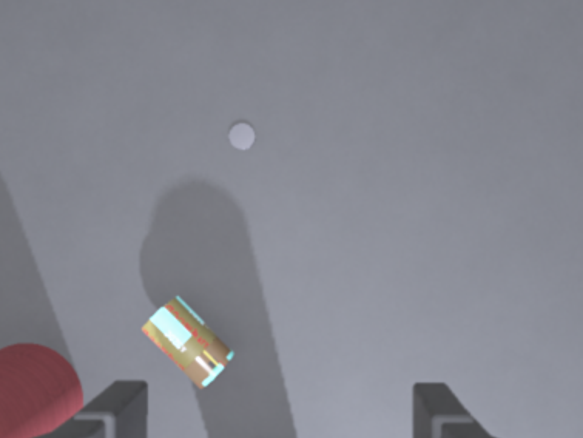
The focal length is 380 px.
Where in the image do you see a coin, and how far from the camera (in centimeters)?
(242, 136), 29.7 centimeters

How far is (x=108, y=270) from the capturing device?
12.19 inches

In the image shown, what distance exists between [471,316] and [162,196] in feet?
0.85

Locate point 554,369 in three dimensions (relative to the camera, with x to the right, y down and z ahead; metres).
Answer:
(0.205, 0.117, 0.287)

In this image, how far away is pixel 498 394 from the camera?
29.1 centimetres

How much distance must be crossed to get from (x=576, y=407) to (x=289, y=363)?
22.7cm

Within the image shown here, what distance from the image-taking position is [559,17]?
10.99 inches

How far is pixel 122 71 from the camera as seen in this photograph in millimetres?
304

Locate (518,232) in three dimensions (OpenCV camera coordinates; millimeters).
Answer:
(176, 10, 286)

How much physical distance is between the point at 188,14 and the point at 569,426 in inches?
17.17

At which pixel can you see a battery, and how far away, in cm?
(188,341), 27.4 cm

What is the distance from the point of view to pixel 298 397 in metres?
0.30

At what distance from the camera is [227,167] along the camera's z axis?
0.986 ft

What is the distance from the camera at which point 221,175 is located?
0.988 ft

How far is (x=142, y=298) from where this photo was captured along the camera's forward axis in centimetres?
30.8
